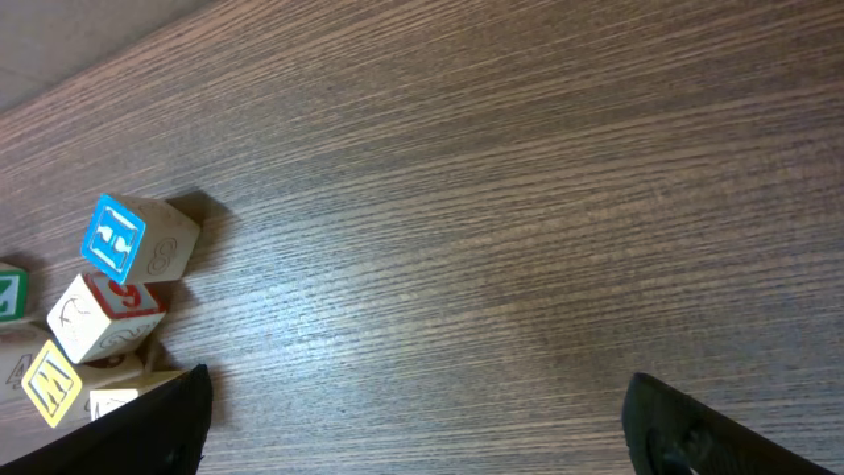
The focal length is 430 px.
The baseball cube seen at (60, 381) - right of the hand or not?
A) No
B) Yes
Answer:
A
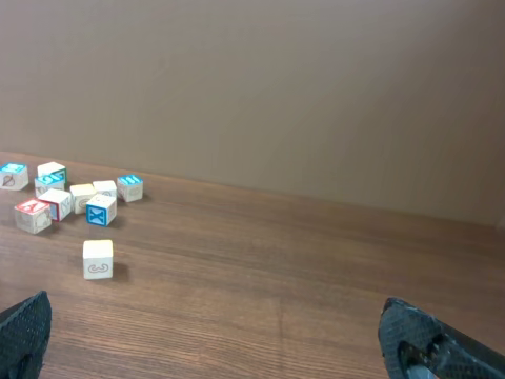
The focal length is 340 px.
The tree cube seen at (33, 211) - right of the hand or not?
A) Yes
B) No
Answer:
B
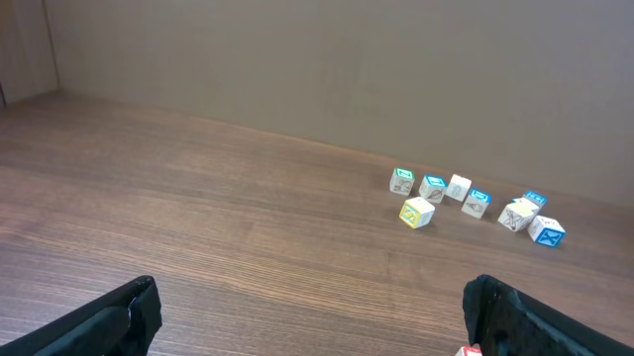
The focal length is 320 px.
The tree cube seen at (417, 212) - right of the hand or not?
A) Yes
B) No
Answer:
A
